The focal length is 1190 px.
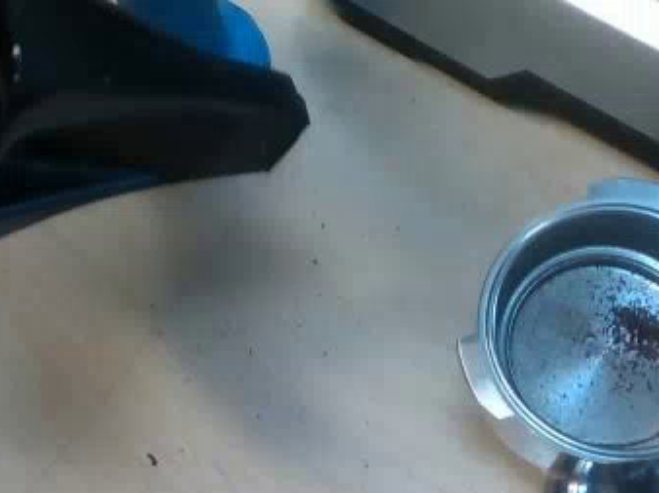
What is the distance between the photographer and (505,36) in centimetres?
32.5

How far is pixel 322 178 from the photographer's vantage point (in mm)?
345

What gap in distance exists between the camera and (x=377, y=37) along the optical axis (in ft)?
1.210

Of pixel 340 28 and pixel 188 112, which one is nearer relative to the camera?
pixel 188 112

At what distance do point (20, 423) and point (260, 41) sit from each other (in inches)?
4.97

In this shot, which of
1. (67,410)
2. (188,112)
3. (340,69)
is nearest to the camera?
(188,112)

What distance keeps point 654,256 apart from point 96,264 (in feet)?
0.502

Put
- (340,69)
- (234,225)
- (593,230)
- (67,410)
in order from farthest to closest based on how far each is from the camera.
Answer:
1. (340,69)
2. (234,225)
3. (67,410)
4. (593,230)

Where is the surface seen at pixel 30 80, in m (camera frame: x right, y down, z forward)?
(-0.045, -0.025, 0.182)

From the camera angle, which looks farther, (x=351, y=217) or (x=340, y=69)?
(x=340, y=69)

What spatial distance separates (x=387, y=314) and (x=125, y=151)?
0.117m

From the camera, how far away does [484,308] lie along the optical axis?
25.3 centimetres

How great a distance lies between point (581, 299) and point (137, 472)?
0.121 m

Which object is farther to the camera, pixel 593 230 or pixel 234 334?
pixel 234 334

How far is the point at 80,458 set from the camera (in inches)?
12.10

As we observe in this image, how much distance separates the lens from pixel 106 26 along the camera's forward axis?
0.666 ft

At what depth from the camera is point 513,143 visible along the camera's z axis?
350 millimetres

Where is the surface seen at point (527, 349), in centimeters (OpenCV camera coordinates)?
(4.5, 2.4, 27.0)

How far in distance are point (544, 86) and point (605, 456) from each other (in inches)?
4.90

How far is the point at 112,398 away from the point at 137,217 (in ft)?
0.181

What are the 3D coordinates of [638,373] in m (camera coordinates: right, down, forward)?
(0.070, 0.029, 0.268)

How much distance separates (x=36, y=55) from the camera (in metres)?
0.185

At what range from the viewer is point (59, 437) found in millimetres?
310
